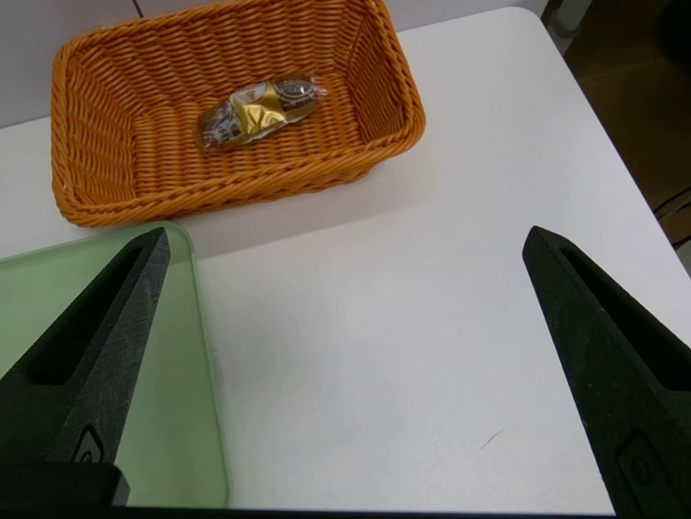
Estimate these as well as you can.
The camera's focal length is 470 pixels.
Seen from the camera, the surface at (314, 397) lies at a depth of 375 mm.
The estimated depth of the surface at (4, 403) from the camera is 65 mm.
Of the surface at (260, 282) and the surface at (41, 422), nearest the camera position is the surface at (41, 422).
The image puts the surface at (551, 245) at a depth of 110 mm.
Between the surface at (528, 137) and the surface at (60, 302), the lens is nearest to the surface at (60, 302).
